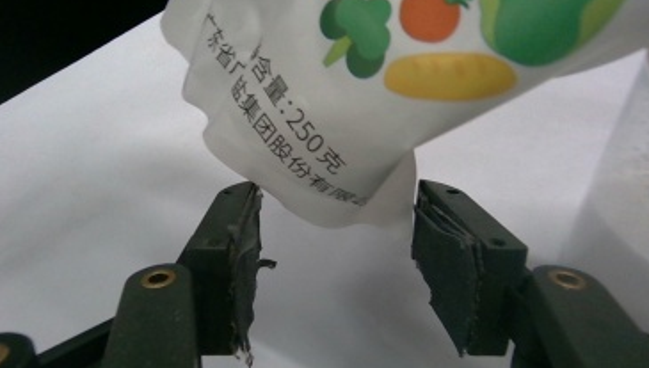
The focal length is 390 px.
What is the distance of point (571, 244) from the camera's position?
14.7cm

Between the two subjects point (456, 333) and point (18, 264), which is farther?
point (18, 264)

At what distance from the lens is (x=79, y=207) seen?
0.21 metres

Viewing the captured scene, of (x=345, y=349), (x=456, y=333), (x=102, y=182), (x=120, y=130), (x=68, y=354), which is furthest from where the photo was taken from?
(x=120, y=130)

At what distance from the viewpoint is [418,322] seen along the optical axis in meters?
0.14

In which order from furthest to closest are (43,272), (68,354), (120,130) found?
(120,130) > (43,272) > (68,354)

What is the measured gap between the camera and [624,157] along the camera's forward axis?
0.311 feet

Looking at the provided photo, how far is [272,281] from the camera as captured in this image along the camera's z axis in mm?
157

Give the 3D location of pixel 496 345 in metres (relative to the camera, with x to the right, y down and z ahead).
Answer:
(0.035, 0.033, 0.079)

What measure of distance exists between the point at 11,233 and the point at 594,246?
0.27 m

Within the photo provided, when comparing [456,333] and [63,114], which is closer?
[456,333]

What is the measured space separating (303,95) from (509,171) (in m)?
0.13

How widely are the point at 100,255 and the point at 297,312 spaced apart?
4.17 inches

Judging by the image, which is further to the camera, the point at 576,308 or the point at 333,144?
the point at 333,144

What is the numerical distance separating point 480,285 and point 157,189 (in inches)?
7.19

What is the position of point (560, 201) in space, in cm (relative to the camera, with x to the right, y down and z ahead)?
(9.7, 0.7, 16.3)

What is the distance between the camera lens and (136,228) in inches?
7.50

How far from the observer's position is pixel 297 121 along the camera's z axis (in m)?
0.08

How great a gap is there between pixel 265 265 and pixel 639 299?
0.423 feet

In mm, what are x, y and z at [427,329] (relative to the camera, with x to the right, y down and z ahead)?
(35, 51, 135)

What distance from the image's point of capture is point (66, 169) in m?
0.24

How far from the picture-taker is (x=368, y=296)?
5.78 inches
